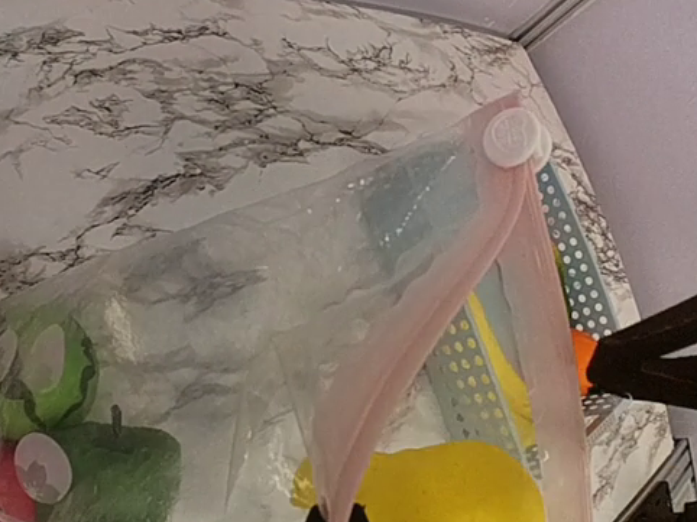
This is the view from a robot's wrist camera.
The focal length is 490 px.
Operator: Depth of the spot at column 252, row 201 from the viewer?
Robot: 0.39 meters
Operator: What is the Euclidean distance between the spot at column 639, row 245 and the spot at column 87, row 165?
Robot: 0.73 meters
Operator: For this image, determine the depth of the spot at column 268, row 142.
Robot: 0.42 meters
